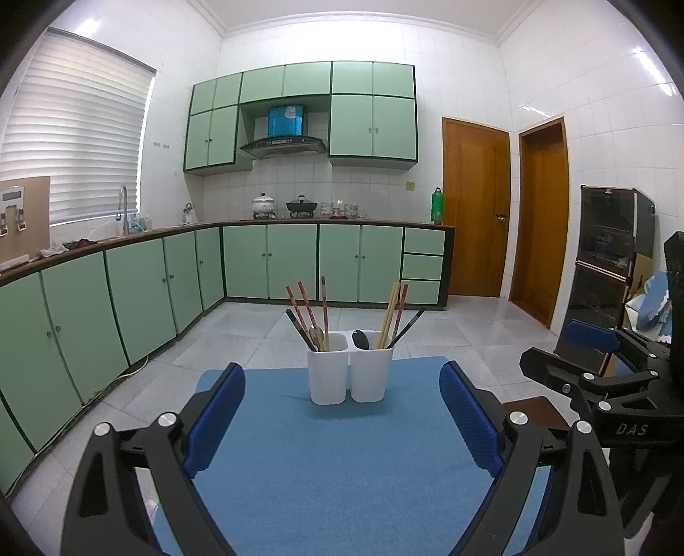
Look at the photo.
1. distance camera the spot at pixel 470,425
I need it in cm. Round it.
~8 cm.
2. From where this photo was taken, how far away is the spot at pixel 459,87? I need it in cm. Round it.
~205 cm.
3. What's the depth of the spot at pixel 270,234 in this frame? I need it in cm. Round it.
~218 cm.
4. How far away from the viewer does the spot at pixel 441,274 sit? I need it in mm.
~2187 mm.
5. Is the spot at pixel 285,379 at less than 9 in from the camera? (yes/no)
No.
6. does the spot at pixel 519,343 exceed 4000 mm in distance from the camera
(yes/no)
No.
